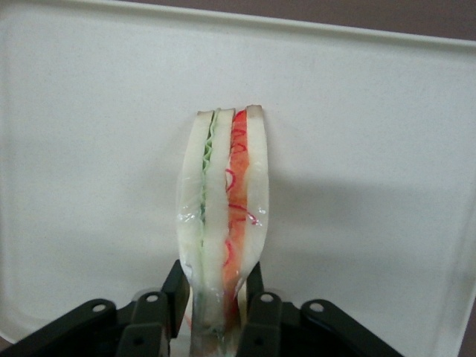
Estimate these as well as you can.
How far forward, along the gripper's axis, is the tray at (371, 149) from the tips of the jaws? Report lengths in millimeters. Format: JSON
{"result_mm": 50}
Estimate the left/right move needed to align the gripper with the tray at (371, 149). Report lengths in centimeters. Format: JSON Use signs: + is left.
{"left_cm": -10.5}
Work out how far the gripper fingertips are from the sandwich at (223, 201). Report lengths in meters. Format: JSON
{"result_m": 0.050}
